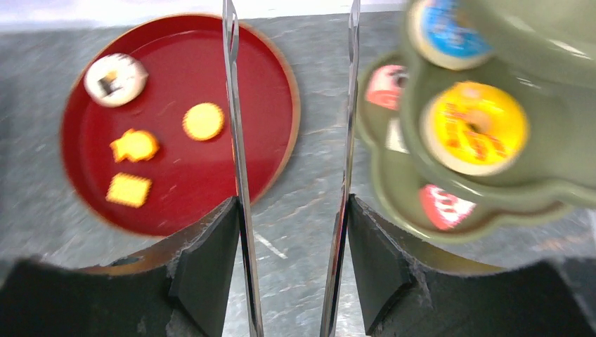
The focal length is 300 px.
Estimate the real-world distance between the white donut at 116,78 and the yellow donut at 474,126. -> Around 403 millimetres
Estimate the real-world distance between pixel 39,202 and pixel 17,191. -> Around 37 millimetres
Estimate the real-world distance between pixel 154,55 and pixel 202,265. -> Around 424 millimetres
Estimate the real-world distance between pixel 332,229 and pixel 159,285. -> Around 304 millimetres
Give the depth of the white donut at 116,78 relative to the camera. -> Around 384 millimetres
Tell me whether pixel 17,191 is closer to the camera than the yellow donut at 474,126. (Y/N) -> N
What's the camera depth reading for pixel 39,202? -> Around 385 millimetres
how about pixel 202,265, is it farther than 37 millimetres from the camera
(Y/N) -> Y
